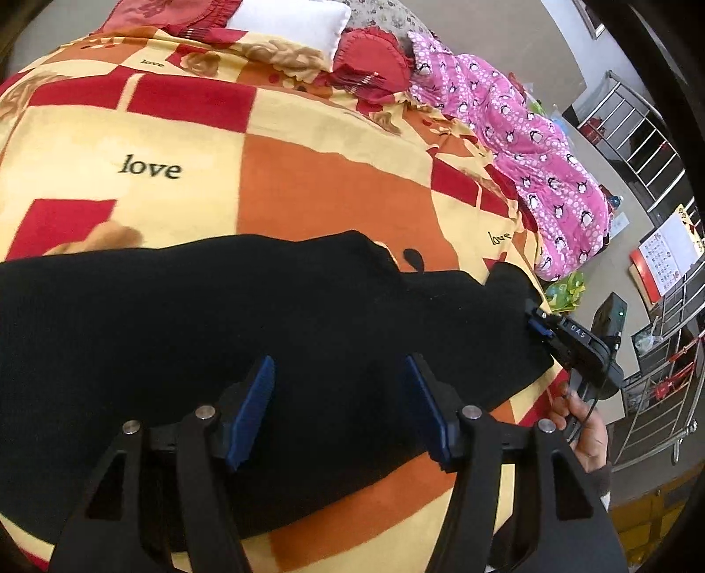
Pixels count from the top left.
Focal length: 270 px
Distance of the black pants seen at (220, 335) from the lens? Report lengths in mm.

About 115 millimetres.

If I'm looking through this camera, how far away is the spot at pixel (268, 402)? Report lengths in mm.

About 112 millimetres.

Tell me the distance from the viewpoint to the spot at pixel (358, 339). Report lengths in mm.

About 149 millimetres.

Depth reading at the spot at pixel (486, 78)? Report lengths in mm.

About 810 millimetres.

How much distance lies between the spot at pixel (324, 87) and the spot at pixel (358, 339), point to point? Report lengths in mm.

About 711 millimetres.

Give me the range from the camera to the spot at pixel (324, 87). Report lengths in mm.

About 579 millimetres.

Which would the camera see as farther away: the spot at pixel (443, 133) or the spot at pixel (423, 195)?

The spot at pixel (443, 133).

